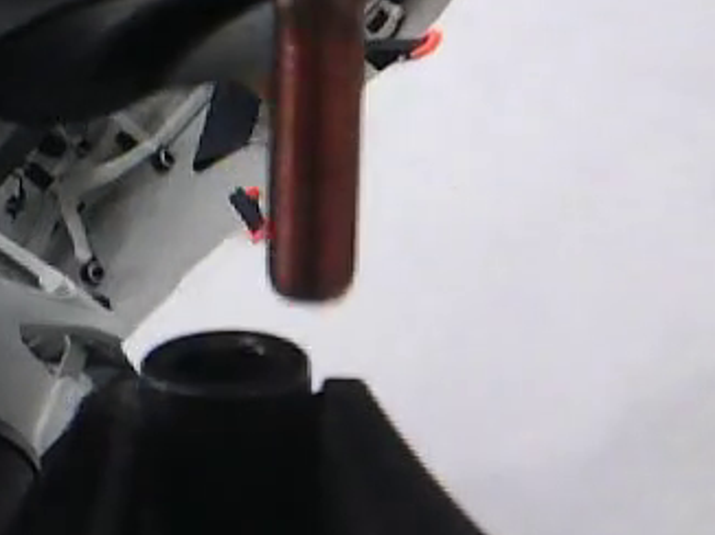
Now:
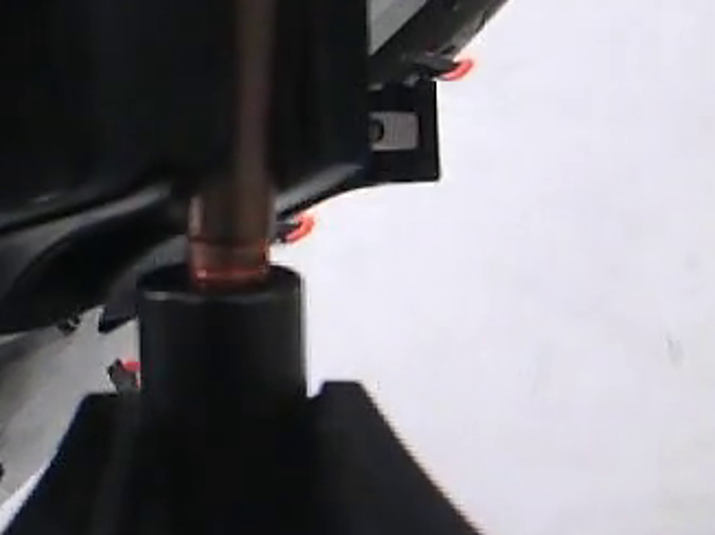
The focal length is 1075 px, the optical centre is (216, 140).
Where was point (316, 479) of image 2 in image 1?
on the gripper
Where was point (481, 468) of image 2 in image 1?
[644, 276]
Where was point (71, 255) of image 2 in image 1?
moved
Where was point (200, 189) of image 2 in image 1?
moved
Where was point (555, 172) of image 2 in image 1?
out of view
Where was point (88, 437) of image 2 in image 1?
on the gripper
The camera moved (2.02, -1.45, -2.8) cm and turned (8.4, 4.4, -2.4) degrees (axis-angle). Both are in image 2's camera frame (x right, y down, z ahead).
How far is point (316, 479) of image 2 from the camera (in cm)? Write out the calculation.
Match in image 1: it moves with the camera, so can't triangulate
Depth ~ 9.7 cm
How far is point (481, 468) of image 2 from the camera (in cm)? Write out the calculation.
Match in image 1: (644, 276)
Lens distortion: small
Without the rotation = (644, 276) rotated by (-8.4, -4.4, 2.4) degrees = (553, 451)
Disparity in x = 553 - 481 = 72 px
Pixels from centre = 553 - 216 = 337 px
Depth = (focal length * move right - pixels from centre * move ahead) / disparity = (1075 * 2.02 - 337 * (-2.8)) / 72 = (2171.5 - (-943.6)) / 72 = 3115.1 / 72 = 43.3 cm
